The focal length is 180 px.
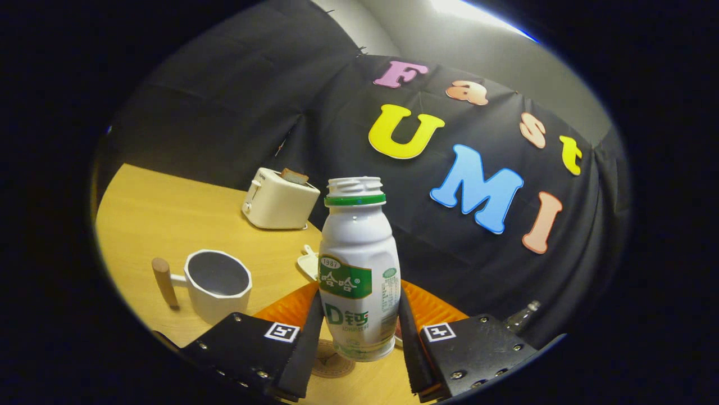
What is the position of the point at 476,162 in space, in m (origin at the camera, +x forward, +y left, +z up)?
(0.675, -0.489, 0.237)

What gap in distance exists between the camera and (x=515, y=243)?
22.68 inches

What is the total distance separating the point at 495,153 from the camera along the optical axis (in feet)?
2.093

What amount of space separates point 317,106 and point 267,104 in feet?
1.321

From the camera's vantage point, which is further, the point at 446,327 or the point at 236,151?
the point at 236,151

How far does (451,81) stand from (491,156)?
25.05 inches

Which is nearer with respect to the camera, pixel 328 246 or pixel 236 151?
pixel 328 246

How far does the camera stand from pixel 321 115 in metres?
1.169

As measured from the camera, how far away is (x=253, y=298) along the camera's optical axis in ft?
0.884

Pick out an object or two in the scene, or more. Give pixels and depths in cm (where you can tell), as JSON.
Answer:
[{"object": "coaster", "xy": [331, 360]}, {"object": "bottle", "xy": [359, 270], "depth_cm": 9.7}, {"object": "cup", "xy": [218, 284]}]

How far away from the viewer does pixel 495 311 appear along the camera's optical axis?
551mm

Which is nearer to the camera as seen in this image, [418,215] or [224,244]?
[224,244]

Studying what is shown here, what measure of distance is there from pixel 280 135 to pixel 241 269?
1341 millimetres

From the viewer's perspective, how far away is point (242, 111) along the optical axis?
2.841ft

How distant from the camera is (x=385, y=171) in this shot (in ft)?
2.847

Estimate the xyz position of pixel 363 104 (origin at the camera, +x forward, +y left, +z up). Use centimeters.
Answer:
(102.4, 0.6, 78.4)

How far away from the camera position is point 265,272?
0.370 metres

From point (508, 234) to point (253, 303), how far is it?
88.5 centimetres
